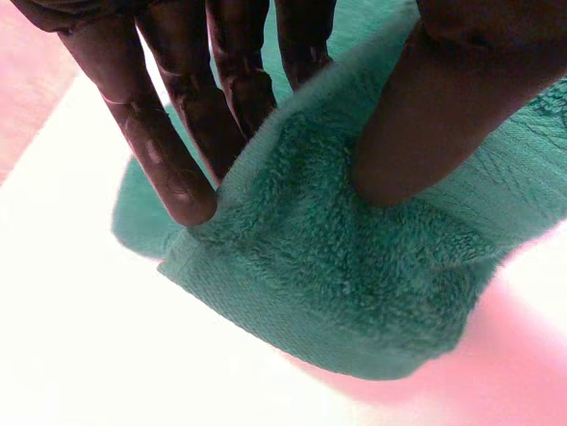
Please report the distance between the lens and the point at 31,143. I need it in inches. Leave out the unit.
21.7
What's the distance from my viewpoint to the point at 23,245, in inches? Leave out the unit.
16.7
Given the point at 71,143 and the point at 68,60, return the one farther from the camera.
point at 68,60
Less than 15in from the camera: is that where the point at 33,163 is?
no
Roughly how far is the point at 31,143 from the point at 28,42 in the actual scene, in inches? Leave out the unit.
5.5
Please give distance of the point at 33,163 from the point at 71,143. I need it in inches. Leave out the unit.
3.4
